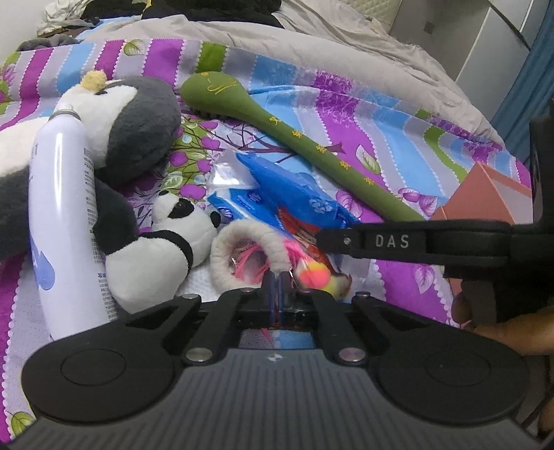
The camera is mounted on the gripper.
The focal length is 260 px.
Distance between the white bottle at (64, 221) and the orange-and-yellow ball at (317, 275) please
Measure in centimetres. Just the number. 17.6
Compute the norm of the vector from the small panda at (162, 249) to the grey-and-white penguin at (131, 127). Measure in centimetres. Just the number. 12.6
From the camera's viewpoint, is the orange-and-yellow ball at (317, 275) closer in than pixel (186, 110)? Return a boolean. True
Give me the range from the camera to the grey-and-white penguin at (131, 127). Measure in centimetres. Just the number. 20.3
Estimate how far pixel (344, 330) lies from pixel (316, 91) in the physical scene. Measure in centimetres. Just the number. 42.8
what depth is the white bottle at (64, 221) at
Measure in centimetres. Just the number. 13.0
depth of pixel (196, 40)
Measure in centimetres. Just the number. 37.4
Looking at this photo, what's the depth of the small panda at (162, 249) in centimetres? Just the number. 16.3
